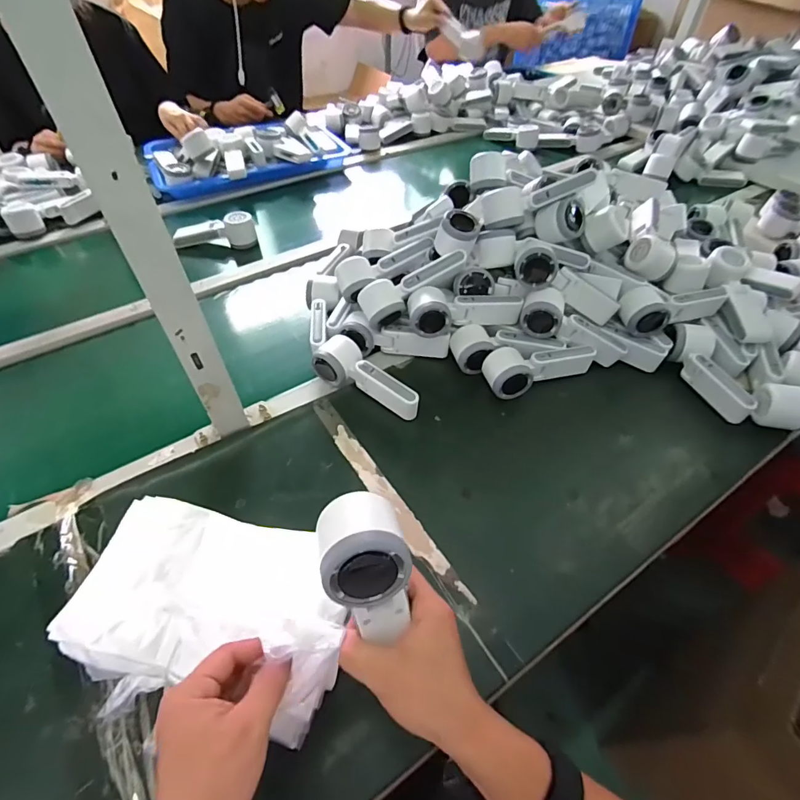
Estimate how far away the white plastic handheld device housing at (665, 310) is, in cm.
66.7
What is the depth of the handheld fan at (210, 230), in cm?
89.9
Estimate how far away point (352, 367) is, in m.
0.602
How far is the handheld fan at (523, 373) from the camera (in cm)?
64.1
